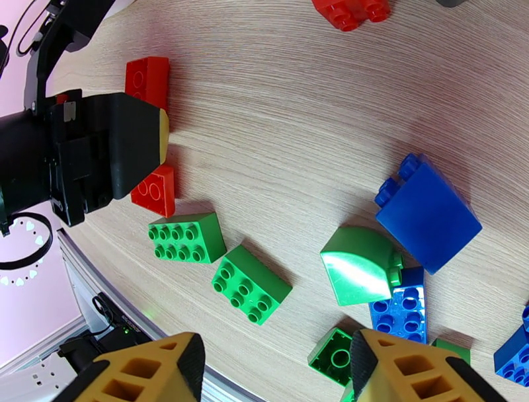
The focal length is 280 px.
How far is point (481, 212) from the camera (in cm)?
11.1
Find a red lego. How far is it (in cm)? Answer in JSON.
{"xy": [147, 74], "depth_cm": 16.2}
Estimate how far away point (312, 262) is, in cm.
17.0
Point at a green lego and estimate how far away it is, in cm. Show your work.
Location: (254, 289)
Opposite edges: (220, 262), (276, 308)
Apparent size = sqrt((276 - 220)^2 + (308 - 262)^2) = 72 px
Actual size ≈ 4.7 cm
Distance = focal length * actual size / apparent size = 280 * 4.7 / 72 = 18.3 cm
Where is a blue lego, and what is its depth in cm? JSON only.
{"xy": [423, 211], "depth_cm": 9.9}
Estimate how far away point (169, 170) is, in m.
0.19
